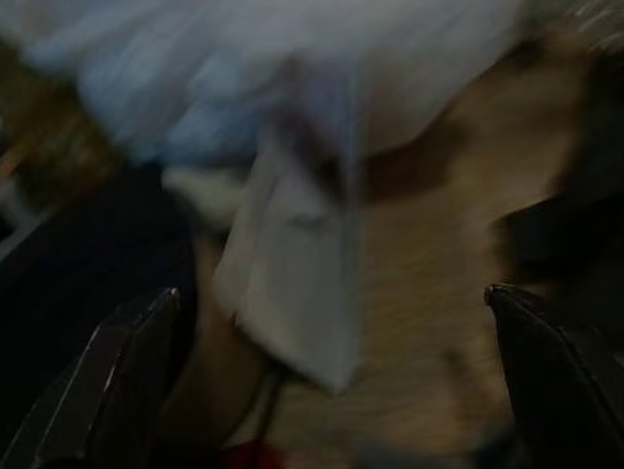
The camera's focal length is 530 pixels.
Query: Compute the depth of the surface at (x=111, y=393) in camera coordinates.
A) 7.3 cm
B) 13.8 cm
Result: A)
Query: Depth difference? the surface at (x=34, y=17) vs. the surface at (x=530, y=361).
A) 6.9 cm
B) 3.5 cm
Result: A)
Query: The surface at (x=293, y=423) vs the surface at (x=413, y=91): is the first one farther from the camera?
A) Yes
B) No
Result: A)
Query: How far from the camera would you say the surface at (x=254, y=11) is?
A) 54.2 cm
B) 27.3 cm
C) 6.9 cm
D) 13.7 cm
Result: D)
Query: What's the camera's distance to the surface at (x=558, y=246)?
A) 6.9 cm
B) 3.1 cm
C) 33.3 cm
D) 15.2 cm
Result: D)
